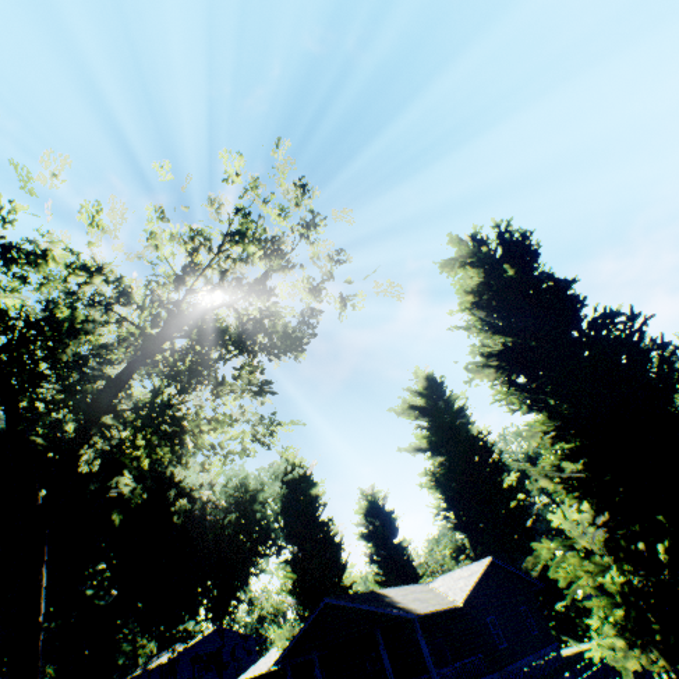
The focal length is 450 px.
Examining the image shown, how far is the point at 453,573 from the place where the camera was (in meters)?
30.8

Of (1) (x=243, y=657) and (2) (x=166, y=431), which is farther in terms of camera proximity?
(1) (x=243, y=657)

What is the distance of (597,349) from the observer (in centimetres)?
1345

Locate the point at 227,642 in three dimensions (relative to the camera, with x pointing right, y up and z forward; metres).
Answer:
(-12.43, -33.68, 47.11)

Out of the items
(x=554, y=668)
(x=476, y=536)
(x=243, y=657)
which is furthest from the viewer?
(x=243, y=657)

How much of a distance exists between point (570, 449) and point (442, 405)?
3248cm

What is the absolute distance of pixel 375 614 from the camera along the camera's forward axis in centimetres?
2338

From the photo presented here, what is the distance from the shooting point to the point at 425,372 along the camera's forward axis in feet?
157

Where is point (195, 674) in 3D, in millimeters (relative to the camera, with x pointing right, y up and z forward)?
(-14647, -34141, 42790)

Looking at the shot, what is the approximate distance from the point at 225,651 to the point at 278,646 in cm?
1658

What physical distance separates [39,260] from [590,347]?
14708mm

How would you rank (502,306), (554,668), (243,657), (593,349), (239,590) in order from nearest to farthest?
(593,349) → (502,306) → (554,668) → (239,590) → (243,657)

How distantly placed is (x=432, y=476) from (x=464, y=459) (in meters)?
3.19

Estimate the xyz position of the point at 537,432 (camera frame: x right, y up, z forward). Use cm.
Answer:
(672, -327, 1577)

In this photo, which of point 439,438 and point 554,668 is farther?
point 439,438

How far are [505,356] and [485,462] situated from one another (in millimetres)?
28519

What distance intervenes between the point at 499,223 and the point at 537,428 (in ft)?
23.8

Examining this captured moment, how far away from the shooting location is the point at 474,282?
16787 mm

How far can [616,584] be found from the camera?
10.7 metres

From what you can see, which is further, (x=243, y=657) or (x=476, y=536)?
(x=243, y=657)

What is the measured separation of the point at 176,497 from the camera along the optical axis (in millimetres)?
32828

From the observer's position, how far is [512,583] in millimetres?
31233

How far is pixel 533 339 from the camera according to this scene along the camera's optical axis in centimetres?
1485
